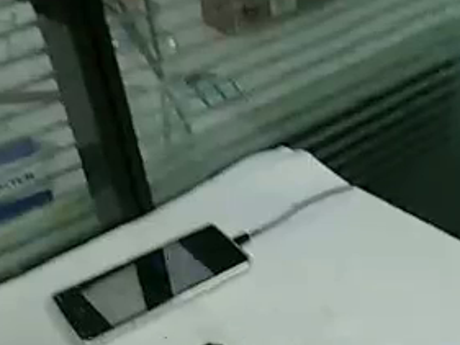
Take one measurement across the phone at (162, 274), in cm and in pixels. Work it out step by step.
Physical size ~ 16.7 cm
Opposite edges: (67, 320), (236, 240)
Size in the image = sqrt((236 - 67)**2 + (320 - 240)**2) = 187 px
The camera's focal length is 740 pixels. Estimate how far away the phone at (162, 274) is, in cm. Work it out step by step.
Depth = focal length * physical size / size in the image = 740 * 16.7 / 187 = 66.1 cm
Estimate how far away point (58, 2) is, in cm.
67.4
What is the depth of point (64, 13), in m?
0.681
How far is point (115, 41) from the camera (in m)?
0.705
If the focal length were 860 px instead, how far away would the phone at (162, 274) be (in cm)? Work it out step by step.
Depth = focal length * physical size / size in the image = 860 * 16.7 / 187 = 76.8 cm
